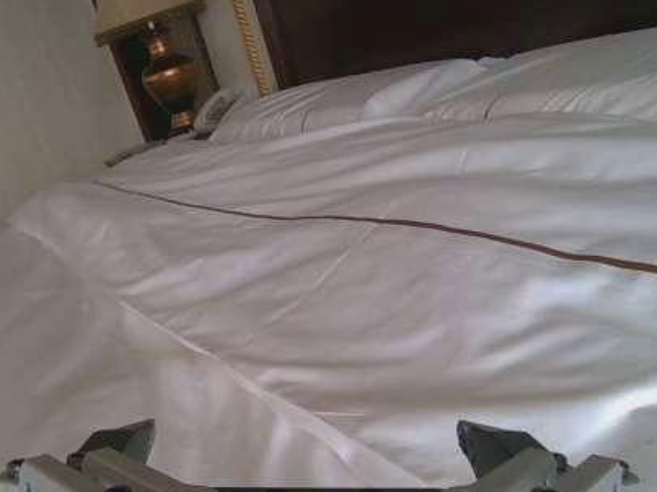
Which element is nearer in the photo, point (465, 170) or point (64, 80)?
point (465, 170)

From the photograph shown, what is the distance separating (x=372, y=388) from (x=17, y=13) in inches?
139.57

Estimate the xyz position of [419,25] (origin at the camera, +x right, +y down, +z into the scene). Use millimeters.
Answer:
(216, -529, 1587)

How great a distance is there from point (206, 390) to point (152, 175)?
0.75 metres

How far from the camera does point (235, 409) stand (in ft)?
1.59

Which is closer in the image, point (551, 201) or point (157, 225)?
point (551, 201)

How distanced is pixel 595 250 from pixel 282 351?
0.711 ft

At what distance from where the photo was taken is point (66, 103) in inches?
135.16

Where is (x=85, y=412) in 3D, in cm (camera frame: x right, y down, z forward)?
(-19.2, 13.2, 48.4)

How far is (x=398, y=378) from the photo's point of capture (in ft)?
1.25

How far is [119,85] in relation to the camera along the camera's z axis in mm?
3584

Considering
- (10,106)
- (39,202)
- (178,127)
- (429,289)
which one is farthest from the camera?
(10,106)

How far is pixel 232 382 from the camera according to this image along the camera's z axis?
1.709ft

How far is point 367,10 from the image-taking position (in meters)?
1.71

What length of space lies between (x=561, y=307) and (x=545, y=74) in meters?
0.75

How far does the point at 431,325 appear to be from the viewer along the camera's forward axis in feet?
1.34

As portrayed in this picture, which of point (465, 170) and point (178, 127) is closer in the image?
point (465, 170)

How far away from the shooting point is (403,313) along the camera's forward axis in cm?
43.3

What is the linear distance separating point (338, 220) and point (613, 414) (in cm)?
33.5

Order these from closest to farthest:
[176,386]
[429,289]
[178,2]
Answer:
1. [429,289]
2. [176,386]
3. [178,2]

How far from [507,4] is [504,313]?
1.15 meters

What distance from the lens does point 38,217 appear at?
1.28 m

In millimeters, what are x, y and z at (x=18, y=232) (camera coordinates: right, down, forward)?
(-708, -32, 1411)
